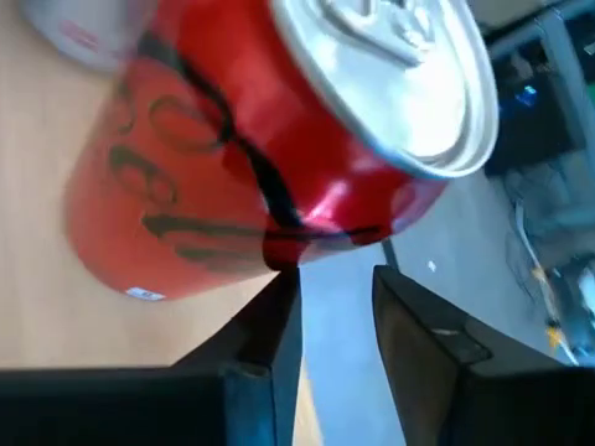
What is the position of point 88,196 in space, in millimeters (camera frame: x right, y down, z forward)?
(-62, -8, 119)

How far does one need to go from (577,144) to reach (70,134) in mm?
2781

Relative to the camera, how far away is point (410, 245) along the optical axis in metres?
1.779

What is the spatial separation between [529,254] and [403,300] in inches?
111.14

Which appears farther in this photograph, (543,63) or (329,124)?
(543,63)

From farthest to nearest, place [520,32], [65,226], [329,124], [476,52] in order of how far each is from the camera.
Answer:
[520,32]
[65,226]
[476,52]
[329,124]

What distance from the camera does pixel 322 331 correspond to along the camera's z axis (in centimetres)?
135.5

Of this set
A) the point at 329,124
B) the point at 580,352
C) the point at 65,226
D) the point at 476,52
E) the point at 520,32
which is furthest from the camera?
the point at 520,32

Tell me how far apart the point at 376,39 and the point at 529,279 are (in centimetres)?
275.7

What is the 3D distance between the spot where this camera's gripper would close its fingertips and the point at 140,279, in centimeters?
6.3

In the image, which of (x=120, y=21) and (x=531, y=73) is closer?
(x=120, y=21)

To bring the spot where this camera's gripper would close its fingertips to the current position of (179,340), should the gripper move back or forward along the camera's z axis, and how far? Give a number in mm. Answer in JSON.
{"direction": "forward", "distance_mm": 44}

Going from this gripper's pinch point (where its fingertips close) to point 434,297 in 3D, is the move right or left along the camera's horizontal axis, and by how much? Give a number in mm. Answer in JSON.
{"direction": "right", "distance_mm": 19}

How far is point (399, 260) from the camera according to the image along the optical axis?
66.96 inches

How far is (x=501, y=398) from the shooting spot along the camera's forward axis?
0.051m

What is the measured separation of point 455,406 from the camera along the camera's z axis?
0.063 meters

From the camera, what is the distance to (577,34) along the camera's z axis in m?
2.356

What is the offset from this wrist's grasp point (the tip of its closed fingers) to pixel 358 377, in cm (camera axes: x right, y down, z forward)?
(20.3, 51.7, 128.2)

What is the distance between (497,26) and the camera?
9.756 ft

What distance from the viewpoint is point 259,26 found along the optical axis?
62 millimetres

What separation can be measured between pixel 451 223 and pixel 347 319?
0.924m

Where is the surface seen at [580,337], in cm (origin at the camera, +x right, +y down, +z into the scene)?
(168.4, 68.2, 236.9)

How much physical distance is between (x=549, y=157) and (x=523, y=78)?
0.645 m

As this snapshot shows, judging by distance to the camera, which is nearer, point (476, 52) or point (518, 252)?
point (476, 52)

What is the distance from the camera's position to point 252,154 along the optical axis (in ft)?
0.238

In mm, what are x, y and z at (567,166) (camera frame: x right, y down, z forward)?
(1723, -360, 2550)

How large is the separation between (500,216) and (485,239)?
0.951 ft
